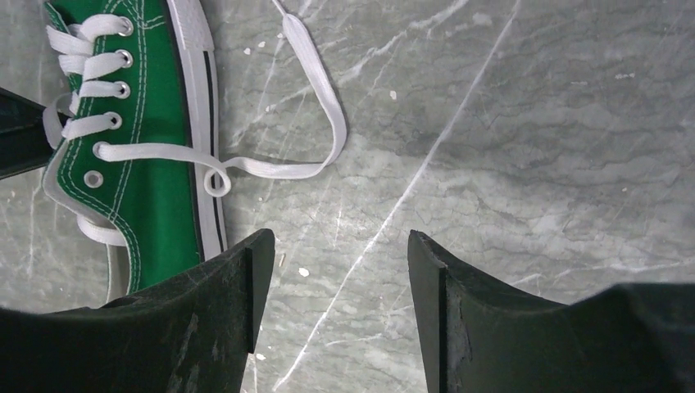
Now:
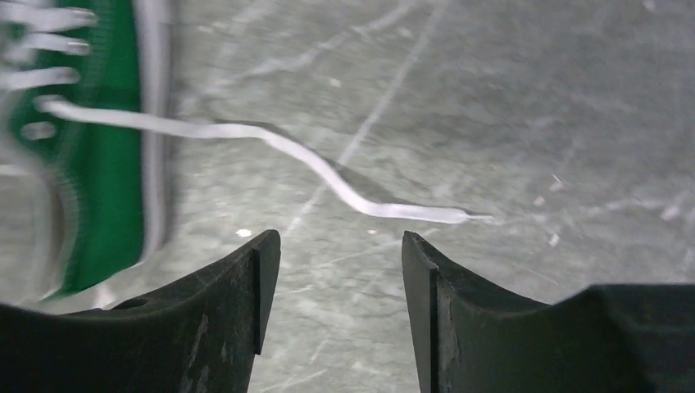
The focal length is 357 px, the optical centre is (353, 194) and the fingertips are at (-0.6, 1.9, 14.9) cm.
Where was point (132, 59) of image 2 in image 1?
[173, 93]
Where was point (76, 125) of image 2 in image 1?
[124, 165]
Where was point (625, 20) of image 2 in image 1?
out of view
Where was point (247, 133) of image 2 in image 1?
[297, 163]
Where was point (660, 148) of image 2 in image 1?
out of view
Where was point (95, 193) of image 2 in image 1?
[151, 235]
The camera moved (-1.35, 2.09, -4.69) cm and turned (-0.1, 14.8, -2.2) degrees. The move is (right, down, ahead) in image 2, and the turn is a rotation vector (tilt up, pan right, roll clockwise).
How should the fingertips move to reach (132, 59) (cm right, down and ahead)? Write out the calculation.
Same point in image 1: (173, 93)
Lens distortion: small
With the camera's turn undone = (173, 93) rotated by (0.1, -14.8, 2.2) degrees = (42, 63)
Parallax in x = 42 − 132 = -90 px
Pixels from centre = 42 − 353 = -311 px
Depth = (focal length × move right − pixels from centre × move ahead) ÷ parallax = (357 × (-1.35) − (-311) × (-4.69)) ÷ (-90) = (-481.95 − 1458.59) ÷ (-90) = -1940.54 ÷ (-90) = 21.6 cm
Right of the camera ≈ -13.6 cm
Down from the camera ≈ -8.3 cm
Offset = (right, down, depth) − fingertips = (-13.6, -8.3, 21.6) − (-0.6, 1.9, 14.9) = (-13.0, -10.2, 6.7) cm
Is that point where the fingertips would close? no
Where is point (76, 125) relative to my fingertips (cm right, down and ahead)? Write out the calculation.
Same point in image 1: (124, 165)
Lens distortion: small
With the camera's turn undone = (124, 165) rotated by (0.1, -14.8, 2.2) degrees = (-35, 144)
Parallax in x = -35 − 76 = -111 px
Pixels from centre = -35 − 353 = -388 px
Depth = (focal length × move right − pixels from centre × move ahead) ÷ parallax = (357 × (-1.35) − (-388) × (-4.69)) ÷ (-111) = (-481.95 − 1819.72) ÷ (-111) = -2301.67 ÷ (-111) = 20.7 cm
Right of the camera ≈ -16.3 cm
Down from the camera ≈ -4.1 cm
Offset = (right, down, depth) − fingertips = (-16.3, -4.1, 20.7) − (-0.6, 1.9, 14.9) = (-15.7, -6.0, 5.8) cm
Is that point where the fingertips would close? no
